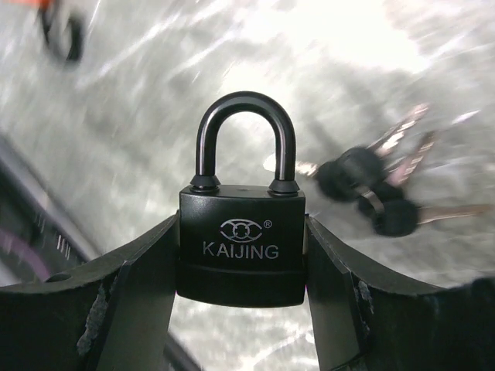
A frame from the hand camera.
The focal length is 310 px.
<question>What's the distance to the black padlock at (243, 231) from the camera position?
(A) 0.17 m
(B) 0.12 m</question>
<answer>B</answer>
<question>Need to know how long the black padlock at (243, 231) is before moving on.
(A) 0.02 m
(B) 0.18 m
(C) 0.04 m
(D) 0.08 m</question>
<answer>D</answer>
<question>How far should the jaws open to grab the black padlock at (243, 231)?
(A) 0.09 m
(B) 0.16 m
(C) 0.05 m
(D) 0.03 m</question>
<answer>C</answer>
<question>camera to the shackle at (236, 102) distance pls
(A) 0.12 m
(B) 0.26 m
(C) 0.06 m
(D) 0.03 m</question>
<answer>A</answer>
